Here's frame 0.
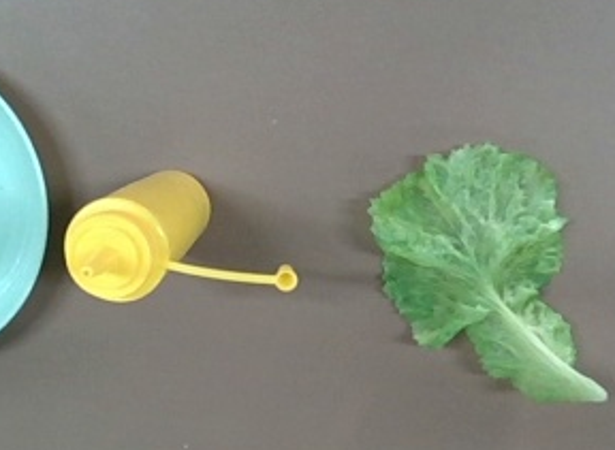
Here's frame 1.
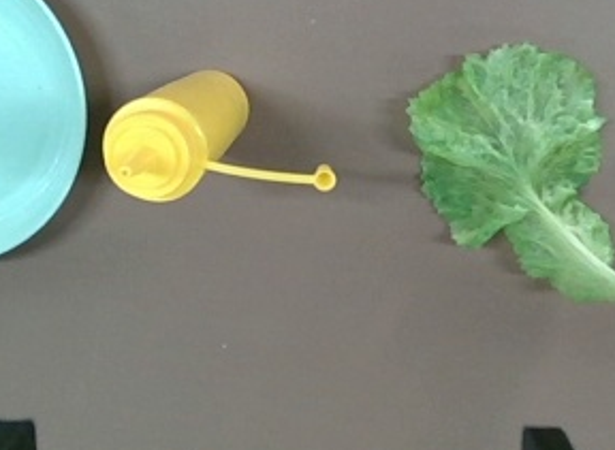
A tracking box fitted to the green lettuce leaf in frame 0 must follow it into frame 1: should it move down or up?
up

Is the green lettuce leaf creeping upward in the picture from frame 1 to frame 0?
no

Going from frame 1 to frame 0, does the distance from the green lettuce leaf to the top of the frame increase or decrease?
increase

